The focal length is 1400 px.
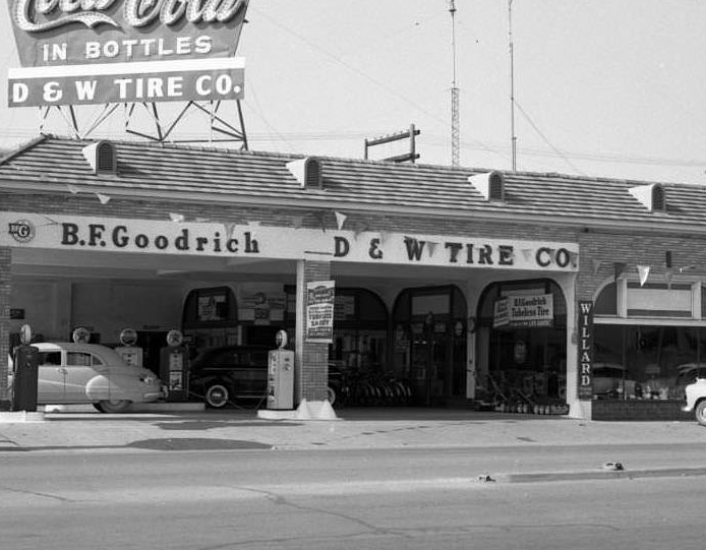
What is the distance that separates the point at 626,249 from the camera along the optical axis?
1369 inches

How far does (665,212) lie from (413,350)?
29.1ft

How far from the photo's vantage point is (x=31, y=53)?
1493 inches

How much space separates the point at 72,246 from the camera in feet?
95.7

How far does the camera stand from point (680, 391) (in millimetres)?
35306

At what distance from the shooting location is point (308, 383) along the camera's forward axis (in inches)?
1220

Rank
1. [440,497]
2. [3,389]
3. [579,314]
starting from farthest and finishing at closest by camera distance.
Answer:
[579,314] → [3,389] → [440,497]

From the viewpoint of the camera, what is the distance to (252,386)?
1388 inches

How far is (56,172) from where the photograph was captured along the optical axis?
96.9 ft

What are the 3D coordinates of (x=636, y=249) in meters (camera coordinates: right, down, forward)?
(7.12, -0.64, 34.88)

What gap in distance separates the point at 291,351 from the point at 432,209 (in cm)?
469

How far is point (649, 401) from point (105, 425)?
46.4 ft

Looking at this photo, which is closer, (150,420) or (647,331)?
(150,420)

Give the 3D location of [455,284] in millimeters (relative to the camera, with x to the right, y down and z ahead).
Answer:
(2827, 254, 38648)

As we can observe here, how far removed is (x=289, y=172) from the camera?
3257 centimetres

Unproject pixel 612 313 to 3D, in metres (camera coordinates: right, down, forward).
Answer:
(6.50, 0.97, 34.77)

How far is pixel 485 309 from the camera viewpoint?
3760 cm

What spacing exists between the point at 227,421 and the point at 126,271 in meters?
10.9

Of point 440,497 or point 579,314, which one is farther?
point 579,314

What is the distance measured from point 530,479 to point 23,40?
23898 mm

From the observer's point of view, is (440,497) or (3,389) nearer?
(440,497)

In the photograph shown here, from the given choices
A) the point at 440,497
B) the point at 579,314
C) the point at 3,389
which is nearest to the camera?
the point at 440,497

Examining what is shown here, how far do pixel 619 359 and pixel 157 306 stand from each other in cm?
1551
